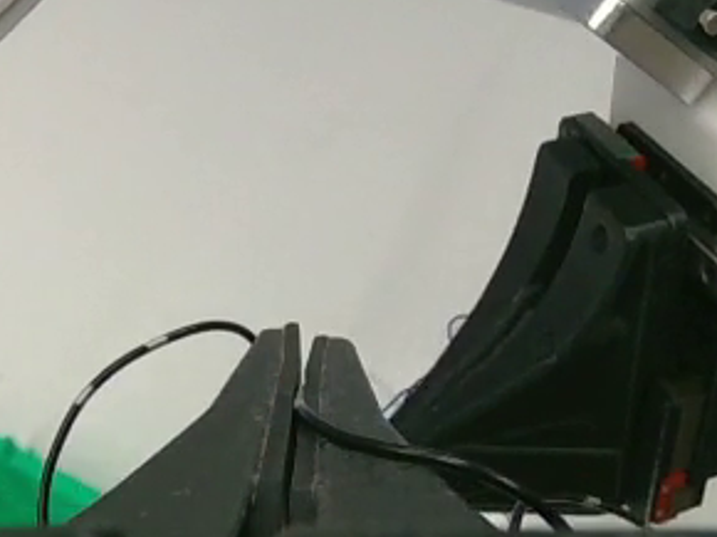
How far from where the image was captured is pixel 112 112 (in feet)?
2.358

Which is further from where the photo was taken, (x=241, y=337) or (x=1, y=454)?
(x=241, y=337)

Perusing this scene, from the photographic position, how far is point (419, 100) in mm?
718

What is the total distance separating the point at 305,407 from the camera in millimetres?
109

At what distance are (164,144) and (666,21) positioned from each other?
1.738 feet

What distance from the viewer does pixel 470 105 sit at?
2.345ft

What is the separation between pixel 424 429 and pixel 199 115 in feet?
1.596

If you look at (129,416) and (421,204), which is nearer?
(129,416)

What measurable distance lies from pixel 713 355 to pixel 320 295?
1.290ft

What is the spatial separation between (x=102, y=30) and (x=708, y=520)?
1.863ft

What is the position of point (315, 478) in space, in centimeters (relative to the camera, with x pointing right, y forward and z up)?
(-0.4, 8.9, -1.9)

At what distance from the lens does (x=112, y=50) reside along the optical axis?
29.81 inches

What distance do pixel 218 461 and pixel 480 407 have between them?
180 mm

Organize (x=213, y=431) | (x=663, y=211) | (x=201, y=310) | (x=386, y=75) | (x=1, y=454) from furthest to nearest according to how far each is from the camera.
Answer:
(x=386, y=75)
(x=201, y=310)
(x=1, y=454)
(x=663, y=211)
(x=213, y=431)

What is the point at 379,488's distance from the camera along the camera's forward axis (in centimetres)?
8.6

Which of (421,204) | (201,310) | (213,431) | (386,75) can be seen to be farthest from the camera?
(386,75)

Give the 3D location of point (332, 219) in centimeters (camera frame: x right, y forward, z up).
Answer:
(-1.8, 65.8, 3.4)

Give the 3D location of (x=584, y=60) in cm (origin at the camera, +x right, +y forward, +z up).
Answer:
(17.3, 73.7, 15.9)

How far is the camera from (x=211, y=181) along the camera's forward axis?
2.228 feet

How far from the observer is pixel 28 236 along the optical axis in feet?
2.151

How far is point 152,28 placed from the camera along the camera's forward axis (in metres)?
0.769

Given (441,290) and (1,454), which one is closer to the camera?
(1,454)

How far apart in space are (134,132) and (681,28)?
21.61 inches
